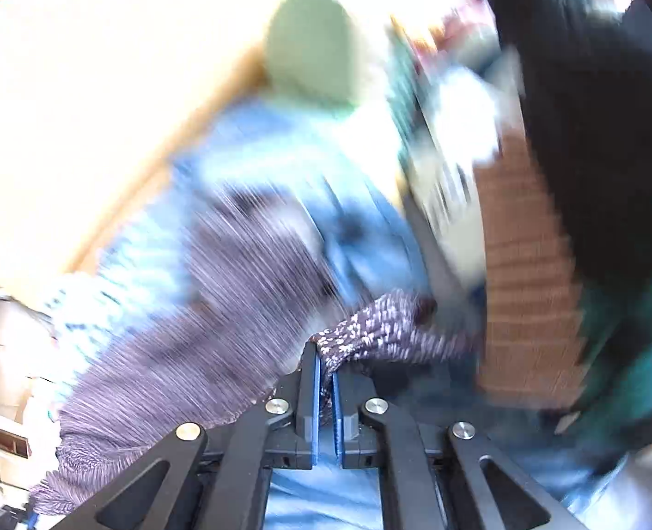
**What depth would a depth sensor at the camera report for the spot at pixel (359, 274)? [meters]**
0.294 m.

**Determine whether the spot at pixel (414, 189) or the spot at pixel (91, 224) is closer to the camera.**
The spot at pixel (414, 189).

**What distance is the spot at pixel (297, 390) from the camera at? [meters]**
0.085 m.

